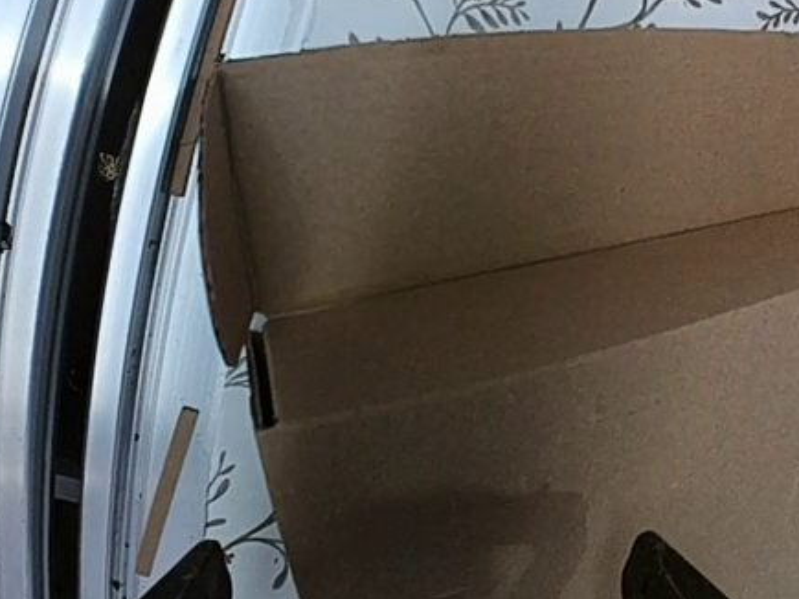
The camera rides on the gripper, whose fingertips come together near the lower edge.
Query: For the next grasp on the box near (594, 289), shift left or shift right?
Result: Going by the photo, right.
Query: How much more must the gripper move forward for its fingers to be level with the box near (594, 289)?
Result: 5.2 centimeters ahead.
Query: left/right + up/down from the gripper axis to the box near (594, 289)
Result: It's 3.6 centimeters right and 2.5 centimeters up.
